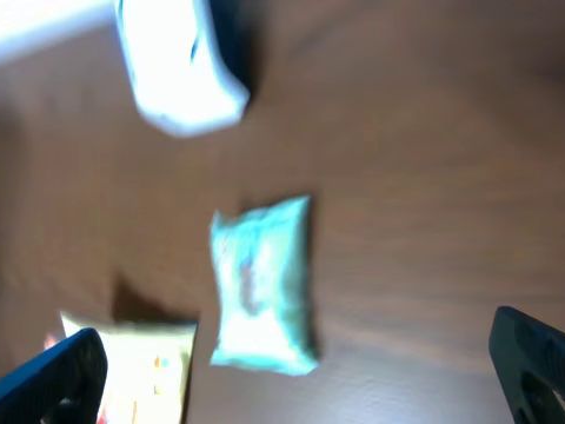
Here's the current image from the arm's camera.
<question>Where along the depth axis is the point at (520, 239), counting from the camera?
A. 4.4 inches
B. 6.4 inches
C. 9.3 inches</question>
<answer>C. 9.3 inches</answer>
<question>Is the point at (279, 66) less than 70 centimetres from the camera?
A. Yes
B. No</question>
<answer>A. Yes</answer>
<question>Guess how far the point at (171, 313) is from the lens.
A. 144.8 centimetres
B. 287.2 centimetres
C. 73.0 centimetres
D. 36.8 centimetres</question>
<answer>D. 36.8 centimetres</answer>
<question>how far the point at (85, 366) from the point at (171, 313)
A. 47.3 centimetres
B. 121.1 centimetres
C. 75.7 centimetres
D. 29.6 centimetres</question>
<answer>D. 29.6 centimetres</answer>
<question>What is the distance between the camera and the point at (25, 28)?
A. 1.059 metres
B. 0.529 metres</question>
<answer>B. 0.529 metres</answer>
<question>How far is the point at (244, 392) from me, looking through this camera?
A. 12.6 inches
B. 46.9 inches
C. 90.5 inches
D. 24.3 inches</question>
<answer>A. 12.6 inches</answer>
